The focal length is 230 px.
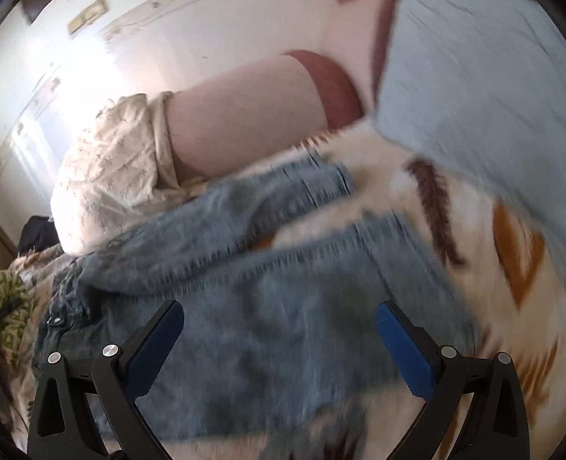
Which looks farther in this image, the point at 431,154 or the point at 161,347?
the point at 431,154

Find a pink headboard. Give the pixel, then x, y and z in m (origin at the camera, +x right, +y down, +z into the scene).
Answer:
(248,118), at (-0.069, -0.227, 0.435)

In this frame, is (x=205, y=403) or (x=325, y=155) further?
(x=325, y=155)

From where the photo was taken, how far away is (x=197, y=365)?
18.3 cm

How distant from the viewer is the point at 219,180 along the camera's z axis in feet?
1.489

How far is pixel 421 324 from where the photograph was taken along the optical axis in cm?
14.9

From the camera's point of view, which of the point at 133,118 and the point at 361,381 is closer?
the point at 361,381

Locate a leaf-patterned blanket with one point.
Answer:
(505, 284)

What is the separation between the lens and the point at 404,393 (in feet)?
0.390

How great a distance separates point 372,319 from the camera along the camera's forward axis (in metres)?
0.173

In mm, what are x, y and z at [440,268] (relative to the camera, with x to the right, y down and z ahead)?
(153, 36, 186)

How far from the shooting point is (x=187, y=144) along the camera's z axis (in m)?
0.433

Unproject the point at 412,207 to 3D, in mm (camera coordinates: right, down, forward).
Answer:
(160, -28, 255)

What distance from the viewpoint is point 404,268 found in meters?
0.195

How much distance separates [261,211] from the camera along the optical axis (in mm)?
284

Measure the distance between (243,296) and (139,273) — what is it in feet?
0.483

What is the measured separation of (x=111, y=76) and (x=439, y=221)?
0.913 m

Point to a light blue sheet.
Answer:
(487, 76)

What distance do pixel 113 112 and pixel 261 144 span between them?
0.357 m

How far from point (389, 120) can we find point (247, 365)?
0.434m
